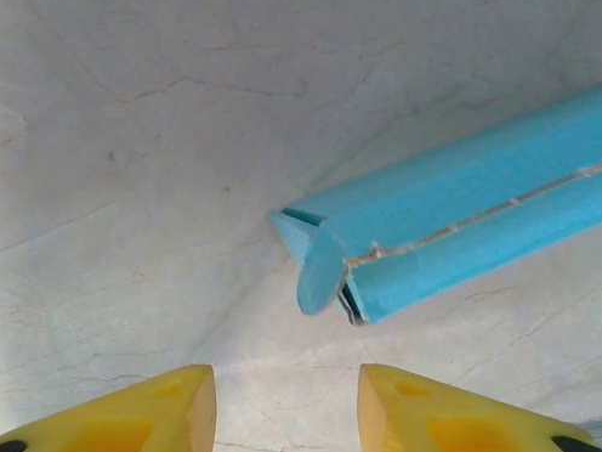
Quick one: depth of the surface at (x=108, y=328)?
Answer: ~25.0cm
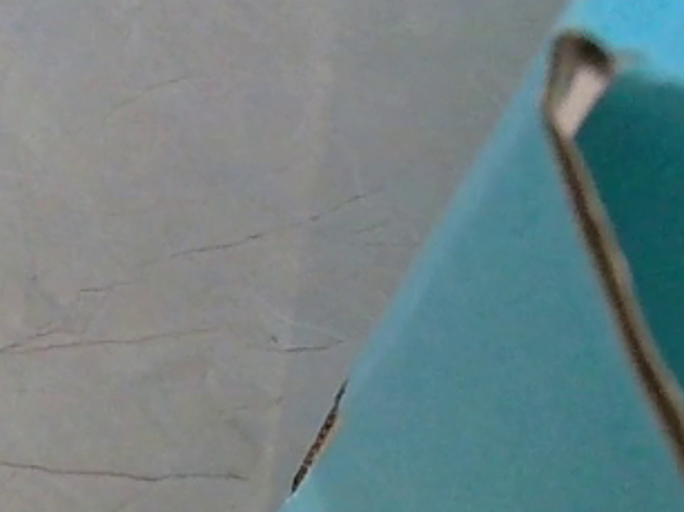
Quick one: depth of the surface at (x=172, y=303)?
Answer: ~15.7cm
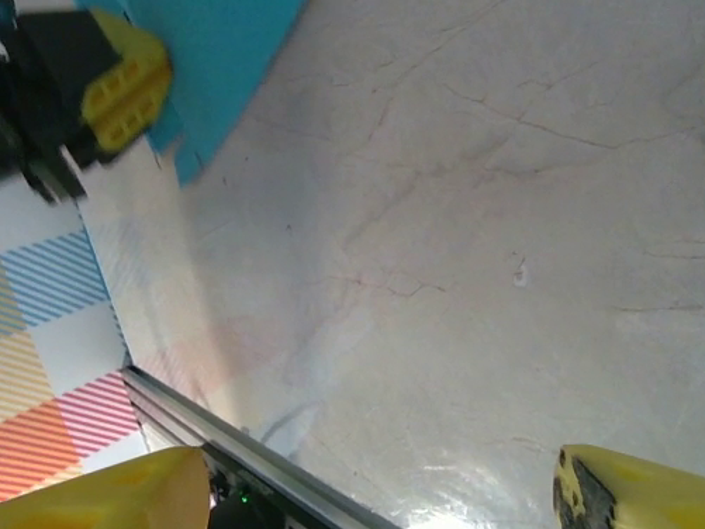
Quick one: depth of the surface at (x=510, y=456)?
Answer: ~22.3cm
